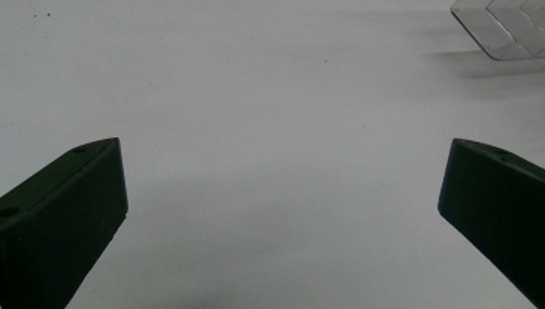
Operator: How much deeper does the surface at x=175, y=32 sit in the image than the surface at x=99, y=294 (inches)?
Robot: 4.0 in.
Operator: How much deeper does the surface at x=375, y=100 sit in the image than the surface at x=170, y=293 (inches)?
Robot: 3.8 in.
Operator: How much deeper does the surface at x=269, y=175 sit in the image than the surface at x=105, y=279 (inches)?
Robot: 1.8 in.
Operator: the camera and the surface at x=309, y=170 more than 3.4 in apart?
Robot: Yes.
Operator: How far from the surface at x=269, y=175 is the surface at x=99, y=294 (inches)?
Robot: 3.6 in.
